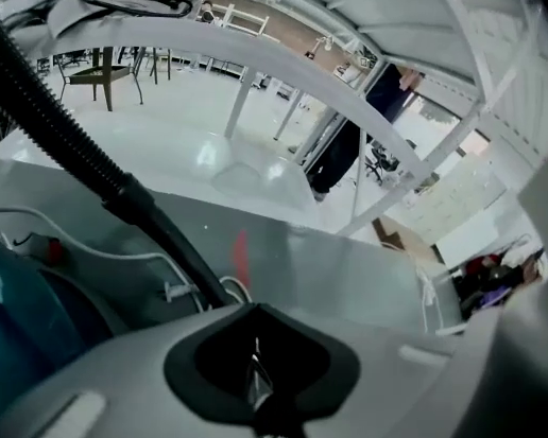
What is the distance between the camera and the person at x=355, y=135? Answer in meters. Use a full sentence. The camera sees the person at x=355, y=135 at a depth of 0.905 m.
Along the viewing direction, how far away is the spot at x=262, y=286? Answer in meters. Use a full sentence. The spot at x=262, y=286 lies at roughly 0.331 m from the camera.
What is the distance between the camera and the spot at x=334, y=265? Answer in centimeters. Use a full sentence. The spot at x=334, y=265 has a depth from the camera of 48.2 cm.
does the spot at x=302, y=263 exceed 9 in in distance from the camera yes
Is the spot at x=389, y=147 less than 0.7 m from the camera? yes
